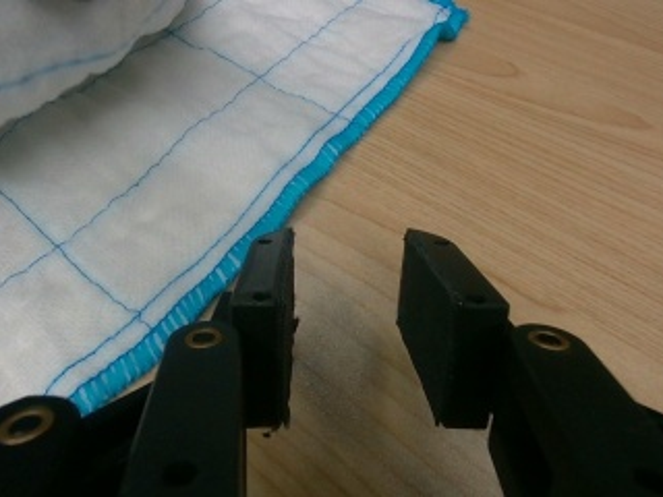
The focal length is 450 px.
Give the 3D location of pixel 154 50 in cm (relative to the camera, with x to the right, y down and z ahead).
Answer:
(-6.9, -7.7, 17.1)

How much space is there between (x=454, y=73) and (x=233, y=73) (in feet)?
0.285

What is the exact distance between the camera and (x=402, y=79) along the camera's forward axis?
17.1cm

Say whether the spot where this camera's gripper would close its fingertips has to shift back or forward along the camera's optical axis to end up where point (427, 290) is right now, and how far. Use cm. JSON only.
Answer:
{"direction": "back", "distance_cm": 3.0}

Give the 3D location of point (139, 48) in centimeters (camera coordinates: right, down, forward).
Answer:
(-7.5, -7.8, 17.1)

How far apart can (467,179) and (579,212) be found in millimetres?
36

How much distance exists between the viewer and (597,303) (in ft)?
0.425

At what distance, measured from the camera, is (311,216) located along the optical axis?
13.7cm

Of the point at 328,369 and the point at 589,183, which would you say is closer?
the point at 328,369

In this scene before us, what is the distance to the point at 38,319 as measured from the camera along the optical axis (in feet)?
0.360

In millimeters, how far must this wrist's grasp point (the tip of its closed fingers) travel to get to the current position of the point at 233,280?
31

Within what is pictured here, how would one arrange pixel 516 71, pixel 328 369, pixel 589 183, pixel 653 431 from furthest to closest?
pixel 516 71, pixel 589 183, pixel 328 369, pixel 653 431

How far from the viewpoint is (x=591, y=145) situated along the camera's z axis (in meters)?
0.165

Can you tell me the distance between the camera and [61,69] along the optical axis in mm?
131

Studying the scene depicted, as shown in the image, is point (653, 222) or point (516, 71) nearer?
point (653, 222)

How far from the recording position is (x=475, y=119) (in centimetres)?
16.7

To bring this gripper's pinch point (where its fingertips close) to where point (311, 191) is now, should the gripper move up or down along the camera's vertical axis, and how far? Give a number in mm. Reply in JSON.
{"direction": "up", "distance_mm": 24}

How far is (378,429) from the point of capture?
0.105 meters

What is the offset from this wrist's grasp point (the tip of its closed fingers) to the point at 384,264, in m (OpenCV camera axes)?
(0.013, -0.002, 0.017)

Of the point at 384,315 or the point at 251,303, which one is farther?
the point at 384,315

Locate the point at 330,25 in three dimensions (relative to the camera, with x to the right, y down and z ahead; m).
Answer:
(-0.001, -0.092, 0.186)

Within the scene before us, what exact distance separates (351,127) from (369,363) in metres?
0.082

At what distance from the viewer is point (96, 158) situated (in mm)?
141

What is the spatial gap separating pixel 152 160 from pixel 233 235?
1.60 inches

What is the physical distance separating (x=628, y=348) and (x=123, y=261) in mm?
138

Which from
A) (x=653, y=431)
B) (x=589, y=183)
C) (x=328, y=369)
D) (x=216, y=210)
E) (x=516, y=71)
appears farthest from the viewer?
(x=516, y=71)

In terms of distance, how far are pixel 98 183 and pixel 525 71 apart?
16.6 cm
